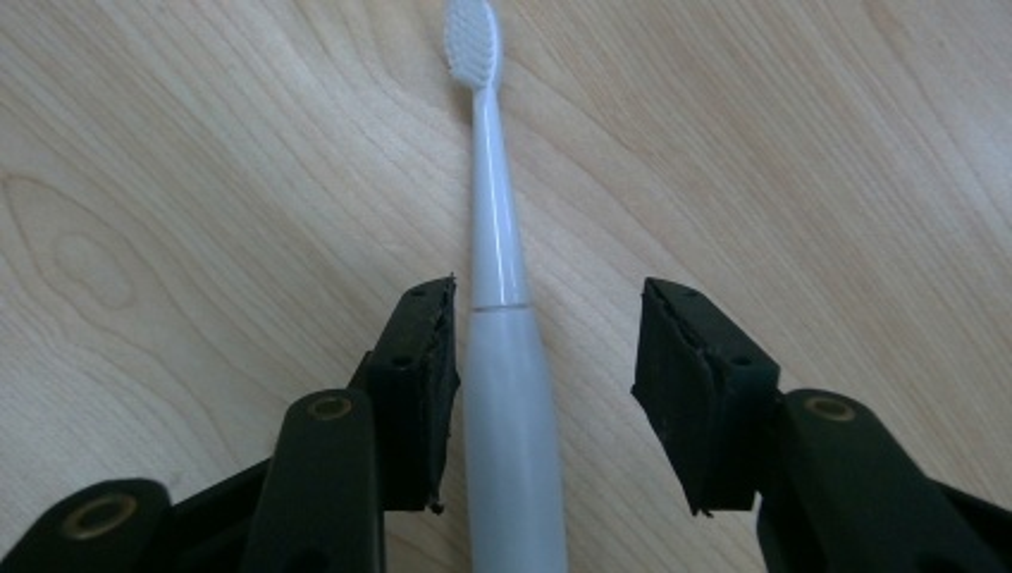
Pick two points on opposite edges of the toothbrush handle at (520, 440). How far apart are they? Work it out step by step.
Actual size ~ 2.2 cm
Edge pixels: (466, 445), (554, 438)
Size in pixels = sqrt((554 - 466)**2 + (445 - 438)**2) = 88 px
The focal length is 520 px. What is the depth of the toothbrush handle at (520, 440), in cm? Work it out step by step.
Depth = focal length * actual size / size in pixels = 520 * 2.2 / 88 = 13.0 cm
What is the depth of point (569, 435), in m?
0.150
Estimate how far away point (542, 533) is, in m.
0.127
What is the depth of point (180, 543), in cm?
5.8
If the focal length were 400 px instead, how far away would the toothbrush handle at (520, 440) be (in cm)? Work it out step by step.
Depth = focal length * actual size / size in pixels = 400 * 2.2 / 88 = 10.0 cm
